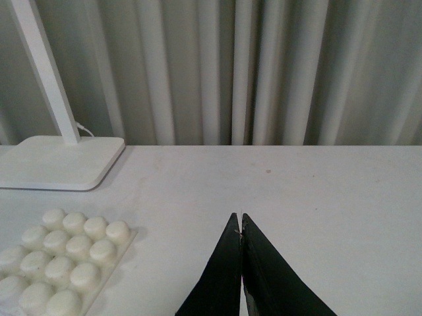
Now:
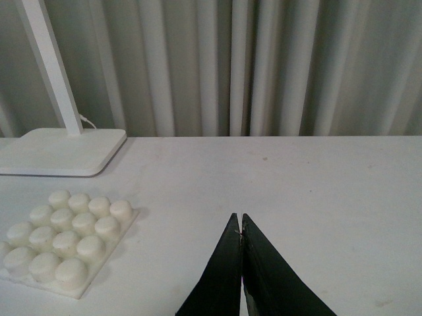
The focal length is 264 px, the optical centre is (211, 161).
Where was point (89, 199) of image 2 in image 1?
[85, 219]
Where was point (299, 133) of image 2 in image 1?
[304, 143]
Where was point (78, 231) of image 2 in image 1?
[73, 257]
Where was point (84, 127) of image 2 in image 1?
[81, 135]
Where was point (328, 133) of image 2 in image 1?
[334, 143]
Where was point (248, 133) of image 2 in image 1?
[251, 142]
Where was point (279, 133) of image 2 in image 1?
[283, 142]
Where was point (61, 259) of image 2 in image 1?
[54, 287]
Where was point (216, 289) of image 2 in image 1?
on the gripper
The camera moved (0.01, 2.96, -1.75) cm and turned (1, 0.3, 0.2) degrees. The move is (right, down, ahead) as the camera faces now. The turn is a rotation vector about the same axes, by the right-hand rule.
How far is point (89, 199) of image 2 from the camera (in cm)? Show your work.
Match in image 1: (85, 219)
Lens distortion: small
Corrected for the turn = (85, 219) rotated by (-1, -0.3, -0.2) degrees = (83, 224)
Shift in y = 224 - 199 = 25 px
Pixels from centre = 224 - 161 = 63 px
Depth = (focal length * move down - pixels from centre * move ahead) / shift = (264 * 2.96 - 63 * (-1.75)) / 25 = (781.44 - (-110.25)) / 25 = 891.69 / 25 = 35.7 cm
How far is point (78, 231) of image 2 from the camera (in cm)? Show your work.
Match in image 1: (73, 257)
Lens distortion: small
Corrected for the turn = (73, 257) rotated by (-1, -0.3, -0.2) degrees = (71, 263)
Shift in y = 263 - 231 = 32 px
Pixels from centre = 263 - 161 = 102 px
Depth = (focal length * move down - pixels from centre * move ahead) / shift = (264 * 2.96 - 102 * (-1.75)) / 32 = (781.44 - (-178.5)) / 32 = 959.94 / 32 = 30.0 cm
